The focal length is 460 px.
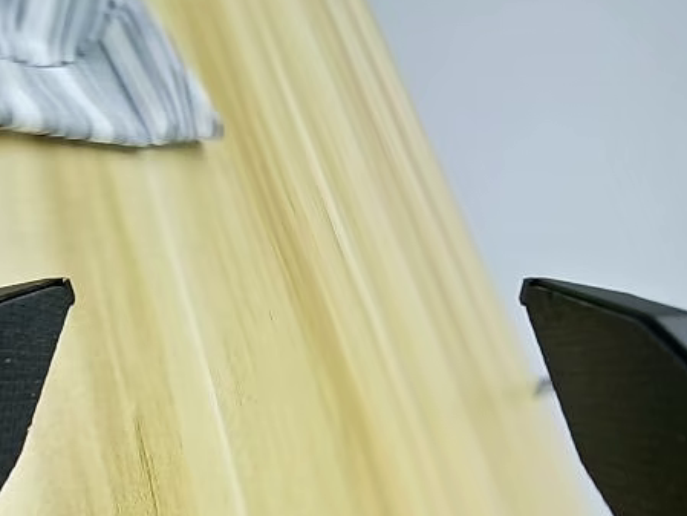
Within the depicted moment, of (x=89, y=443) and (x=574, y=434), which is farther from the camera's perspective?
(x=89, y=443)

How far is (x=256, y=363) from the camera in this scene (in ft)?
0.94

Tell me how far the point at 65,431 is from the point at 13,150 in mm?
132

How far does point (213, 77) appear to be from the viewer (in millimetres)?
394

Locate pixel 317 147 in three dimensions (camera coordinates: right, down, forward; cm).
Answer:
(-2.9, -12.0, 50.3)

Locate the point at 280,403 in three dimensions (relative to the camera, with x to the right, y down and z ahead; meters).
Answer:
(-0.040, 0.092, 0.289)

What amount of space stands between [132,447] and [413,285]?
40.8 centimetres

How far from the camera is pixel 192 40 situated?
391 millimetres

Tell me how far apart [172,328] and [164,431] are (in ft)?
0.17

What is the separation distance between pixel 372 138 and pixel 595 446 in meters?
0.63

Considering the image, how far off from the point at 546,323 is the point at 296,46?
0.56 meters

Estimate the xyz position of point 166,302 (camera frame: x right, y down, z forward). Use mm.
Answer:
(-97, 24, 246)

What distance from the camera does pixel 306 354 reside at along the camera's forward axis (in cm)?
33.3

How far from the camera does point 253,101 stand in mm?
431

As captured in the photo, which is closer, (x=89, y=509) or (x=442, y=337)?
(x=89, y=509)

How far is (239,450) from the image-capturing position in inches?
9.80

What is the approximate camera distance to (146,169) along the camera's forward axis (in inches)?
10.89

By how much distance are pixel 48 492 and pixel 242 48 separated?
0.42 metres

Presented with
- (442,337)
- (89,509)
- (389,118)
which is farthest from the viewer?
(389,118)

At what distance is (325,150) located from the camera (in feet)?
1.70

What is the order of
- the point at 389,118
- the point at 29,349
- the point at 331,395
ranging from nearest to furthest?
the point at 29,349 → the point at 331,395 → the point at 389,118

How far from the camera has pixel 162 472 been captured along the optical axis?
0.679 ft

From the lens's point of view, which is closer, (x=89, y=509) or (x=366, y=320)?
(x=89, y=509)
